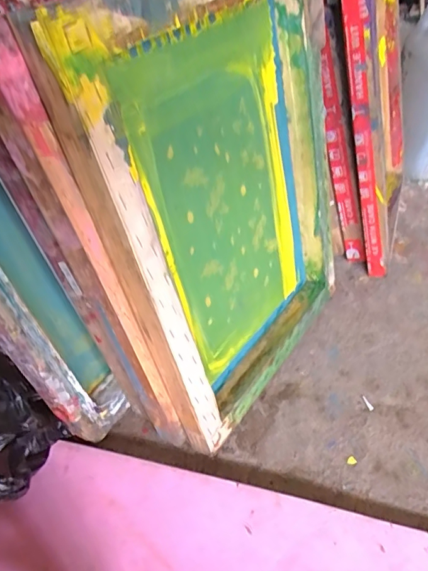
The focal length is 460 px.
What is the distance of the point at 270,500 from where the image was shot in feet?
1.673

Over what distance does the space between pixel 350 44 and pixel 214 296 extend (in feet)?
1.147

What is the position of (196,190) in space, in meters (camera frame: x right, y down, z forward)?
(-0.018, -0.098, 0.502)

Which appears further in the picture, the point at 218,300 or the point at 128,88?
the point at 218,300

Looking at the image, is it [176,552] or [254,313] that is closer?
[176,552]

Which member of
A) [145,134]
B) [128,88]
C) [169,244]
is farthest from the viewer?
[169,244]

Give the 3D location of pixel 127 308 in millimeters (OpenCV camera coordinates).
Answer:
(-82, 23, 449)

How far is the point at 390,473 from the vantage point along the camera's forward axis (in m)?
0.554

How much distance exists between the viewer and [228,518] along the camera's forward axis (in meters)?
0.494

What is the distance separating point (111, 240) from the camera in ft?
1.305

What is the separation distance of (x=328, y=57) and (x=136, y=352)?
1.494 feet

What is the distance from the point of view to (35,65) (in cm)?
31.3

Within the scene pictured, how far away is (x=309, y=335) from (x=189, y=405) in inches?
10.88

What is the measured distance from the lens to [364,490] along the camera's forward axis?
1.776ft

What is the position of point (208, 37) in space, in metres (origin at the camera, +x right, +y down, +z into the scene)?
(-0.003, -0.236, 0.474)

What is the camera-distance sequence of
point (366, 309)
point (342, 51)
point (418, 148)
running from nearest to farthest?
point (342, 51) < point (366, 309) < point (418, 148)

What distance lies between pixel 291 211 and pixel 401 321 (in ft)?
0.858

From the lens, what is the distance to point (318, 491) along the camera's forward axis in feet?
1.789

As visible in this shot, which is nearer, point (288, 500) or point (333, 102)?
point (288, 500)

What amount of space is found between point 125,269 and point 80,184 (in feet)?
0.252

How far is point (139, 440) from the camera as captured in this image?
1.897 ft

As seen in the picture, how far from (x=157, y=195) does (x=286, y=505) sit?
1.217 ft

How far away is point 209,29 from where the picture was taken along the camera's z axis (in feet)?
1.546
